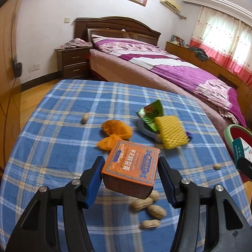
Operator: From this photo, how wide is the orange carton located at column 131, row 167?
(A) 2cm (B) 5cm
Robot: (B)
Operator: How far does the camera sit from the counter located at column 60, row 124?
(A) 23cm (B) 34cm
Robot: (A)
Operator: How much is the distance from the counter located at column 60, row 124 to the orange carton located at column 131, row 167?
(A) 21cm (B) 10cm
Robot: (A)
